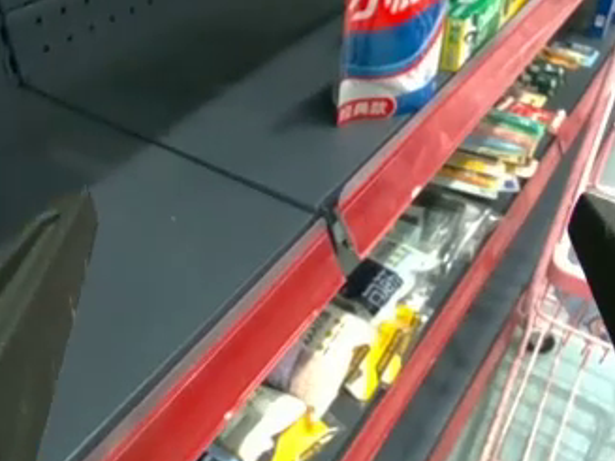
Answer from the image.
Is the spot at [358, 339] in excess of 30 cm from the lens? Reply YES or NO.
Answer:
YES
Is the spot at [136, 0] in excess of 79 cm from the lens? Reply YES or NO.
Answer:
NO
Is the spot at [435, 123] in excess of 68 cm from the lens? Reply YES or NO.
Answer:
NO
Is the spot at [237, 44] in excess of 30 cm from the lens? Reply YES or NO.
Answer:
YES
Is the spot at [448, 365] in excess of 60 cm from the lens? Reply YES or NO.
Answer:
YES
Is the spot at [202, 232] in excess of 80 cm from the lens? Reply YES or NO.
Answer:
NO
